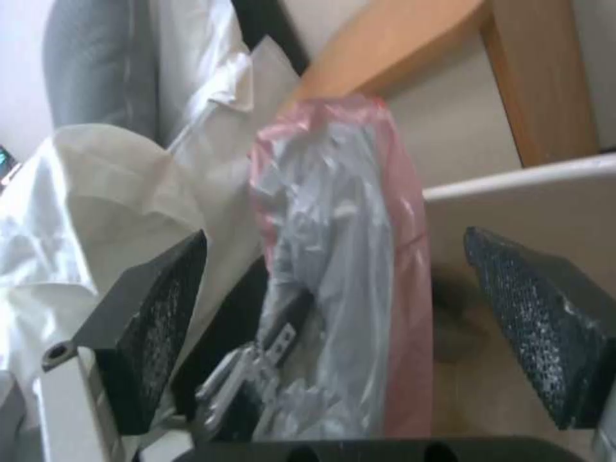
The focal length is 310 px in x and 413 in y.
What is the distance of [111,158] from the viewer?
0.29 meters

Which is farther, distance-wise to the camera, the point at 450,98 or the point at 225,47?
the point at 225,47

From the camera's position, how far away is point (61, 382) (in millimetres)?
65

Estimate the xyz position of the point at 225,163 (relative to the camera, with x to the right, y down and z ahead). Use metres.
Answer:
(-0.113, -0.067, 0.421)

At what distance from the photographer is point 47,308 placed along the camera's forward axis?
0.28 metres

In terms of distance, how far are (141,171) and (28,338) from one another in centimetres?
14.7

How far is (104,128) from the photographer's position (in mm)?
294

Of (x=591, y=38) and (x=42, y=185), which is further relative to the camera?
(x=591, y=38)

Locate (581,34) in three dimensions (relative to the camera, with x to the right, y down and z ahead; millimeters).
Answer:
(440, -237, 497)

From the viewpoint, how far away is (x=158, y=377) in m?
0.09

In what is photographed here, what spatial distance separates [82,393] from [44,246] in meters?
0.27

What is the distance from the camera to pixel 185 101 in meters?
0.43

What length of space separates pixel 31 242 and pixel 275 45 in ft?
1.95

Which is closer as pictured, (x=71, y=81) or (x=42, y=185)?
(x=42, y=185)

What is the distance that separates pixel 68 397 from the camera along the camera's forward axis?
0.06 metres

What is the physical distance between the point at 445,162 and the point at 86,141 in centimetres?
36.7

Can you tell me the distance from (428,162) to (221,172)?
0.27 meters

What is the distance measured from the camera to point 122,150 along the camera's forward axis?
29.9 centimetres

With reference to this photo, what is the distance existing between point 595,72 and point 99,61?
0.76 metres

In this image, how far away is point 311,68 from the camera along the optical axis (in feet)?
2.13

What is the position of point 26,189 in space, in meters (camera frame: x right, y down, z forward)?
(-0.233, -0.025, 0.254)
